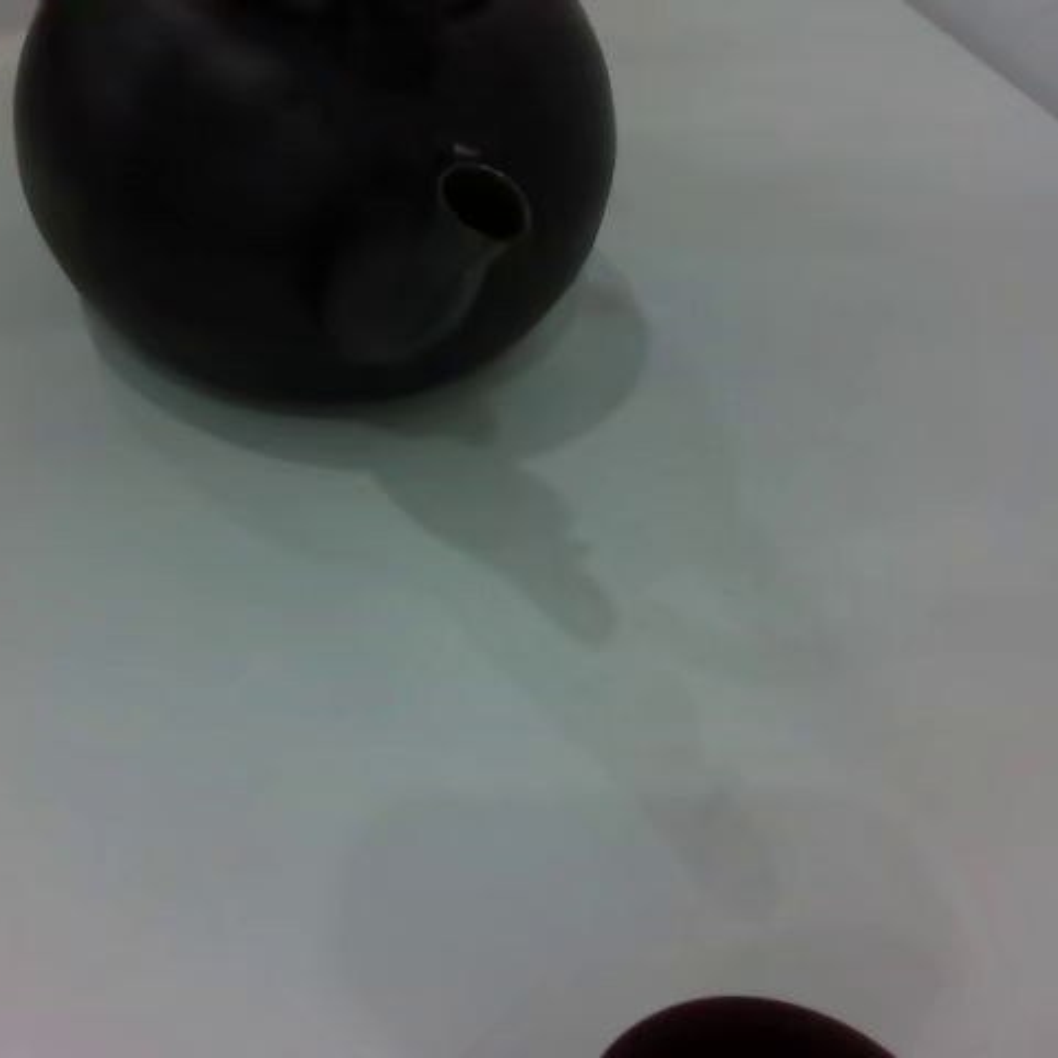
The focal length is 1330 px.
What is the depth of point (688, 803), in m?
0.24
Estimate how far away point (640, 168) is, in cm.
40.2
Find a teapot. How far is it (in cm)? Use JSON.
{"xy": [316, 199], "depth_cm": 24.4}
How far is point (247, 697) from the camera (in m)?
0.24
